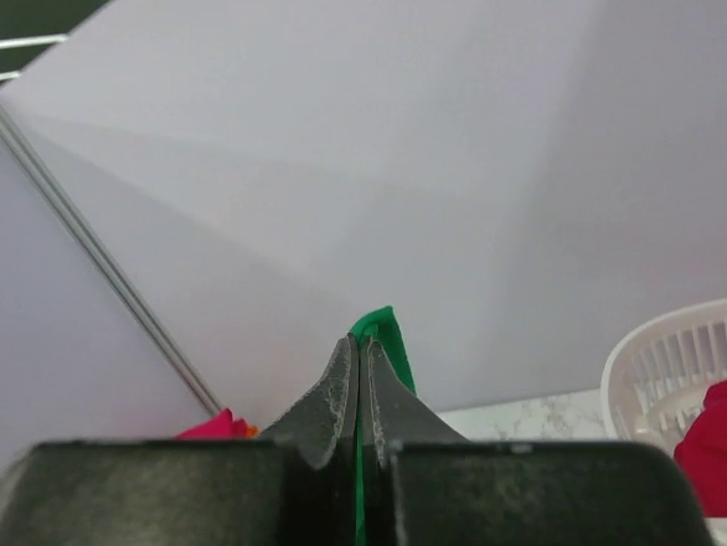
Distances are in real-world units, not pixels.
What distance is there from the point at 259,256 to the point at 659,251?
67.6 cm

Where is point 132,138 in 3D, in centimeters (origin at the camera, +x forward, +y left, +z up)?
(86.9, 41.4, 24.1)

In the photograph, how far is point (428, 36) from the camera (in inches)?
25.83

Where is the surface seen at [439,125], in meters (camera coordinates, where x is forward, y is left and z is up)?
(0.715, -0.112, 0.216)

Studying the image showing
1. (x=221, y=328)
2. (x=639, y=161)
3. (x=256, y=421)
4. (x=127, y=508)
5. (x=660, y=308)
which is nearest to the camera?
(x=127, y=508)

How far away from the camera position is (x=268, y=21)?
70.2 centimetres

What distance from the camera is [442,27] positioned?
2.120 ft

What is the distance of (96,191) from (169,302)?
26.8 cm

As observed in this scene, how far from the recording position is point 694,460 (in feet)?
2.103

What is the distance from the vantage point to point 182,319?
42.52 inches

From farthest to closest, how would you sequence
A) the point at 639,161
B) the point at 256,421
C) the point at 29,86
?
the point at 256,421, the point at 29,86, the point at 639,161

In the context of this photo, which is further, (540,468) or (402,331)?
(402,331)

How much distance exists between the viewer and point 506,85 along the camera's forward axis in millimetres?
662

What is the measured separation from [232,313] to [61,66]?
21.22 inches

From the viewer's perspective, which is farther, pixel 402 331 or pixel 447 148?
pixel 402 331

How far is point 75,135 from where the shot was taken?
0.900 meters

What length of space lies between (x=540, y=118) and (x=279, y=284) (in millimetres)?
550

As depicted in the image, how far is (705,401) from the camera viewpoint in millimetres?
726

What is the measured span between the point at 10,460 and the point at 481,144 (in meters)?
0.924

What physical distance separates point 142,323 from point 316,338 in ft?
1.367

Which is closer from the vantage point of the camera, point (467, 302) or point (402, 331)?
point (467, 302)

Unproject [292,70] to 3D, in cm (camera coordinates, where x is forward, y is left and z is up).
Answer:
(72.9, 10.7, 30.3)

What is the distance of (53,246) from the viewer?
38.00 inches
